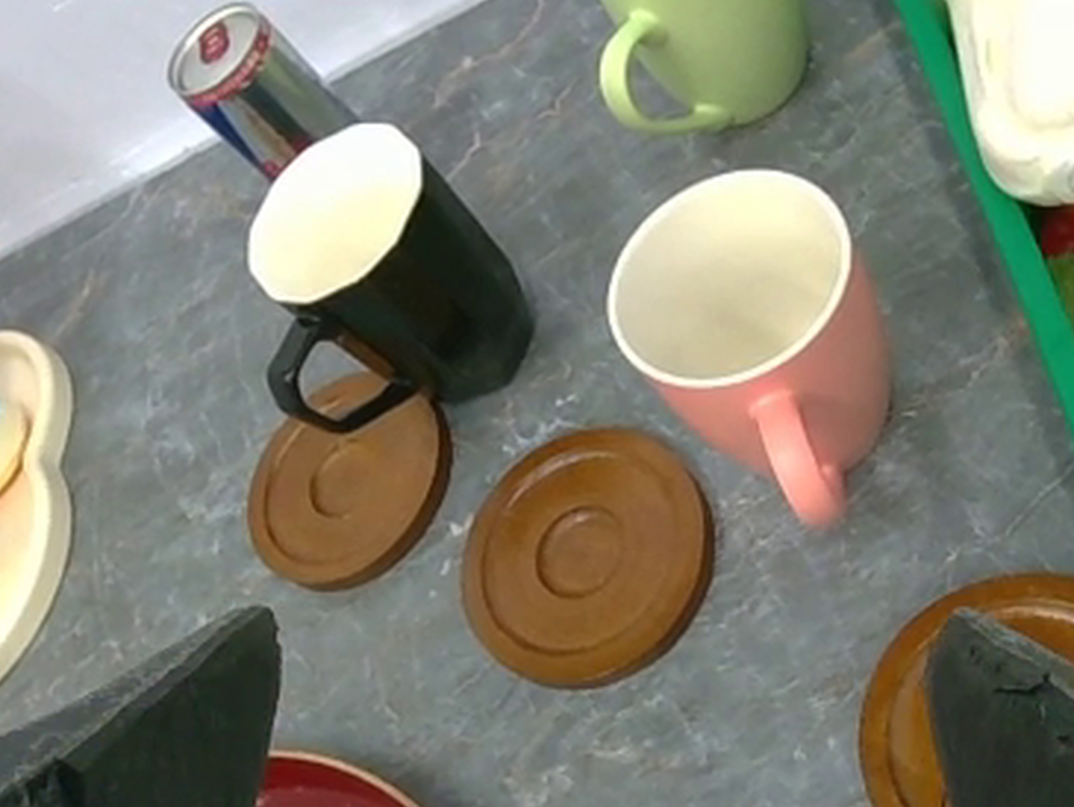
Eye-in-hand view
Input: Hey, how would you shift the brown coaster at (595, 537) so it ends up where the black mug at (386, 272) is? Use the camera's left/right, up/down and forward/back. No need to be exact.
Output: left by 0.08 m, up by 0.10 m and back by 0.03 m
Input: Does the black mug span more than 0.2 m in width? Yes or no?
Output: no
